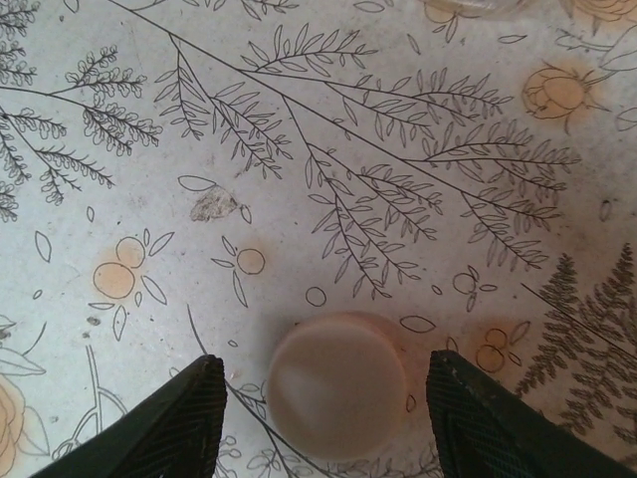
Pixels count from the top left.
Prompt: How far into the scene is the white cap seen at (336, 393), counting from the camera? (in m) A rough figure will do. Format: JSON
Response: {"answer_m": 0.10}

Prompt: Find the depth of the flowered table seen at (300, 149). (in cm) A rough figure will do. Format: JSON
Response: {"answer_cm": 12}

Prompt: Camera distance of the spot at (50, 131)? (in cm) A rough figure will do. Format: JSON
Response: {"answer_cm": 12}

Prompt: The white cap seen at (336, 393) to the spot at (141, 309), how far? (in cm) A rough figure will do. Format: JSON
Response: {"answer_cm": 6}

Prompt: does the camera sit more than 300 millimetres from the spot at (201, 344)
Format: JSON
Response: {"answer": false}

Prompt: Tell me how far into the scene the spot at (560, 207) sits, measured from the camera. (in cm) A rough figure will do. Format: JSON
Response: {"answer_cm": 12}

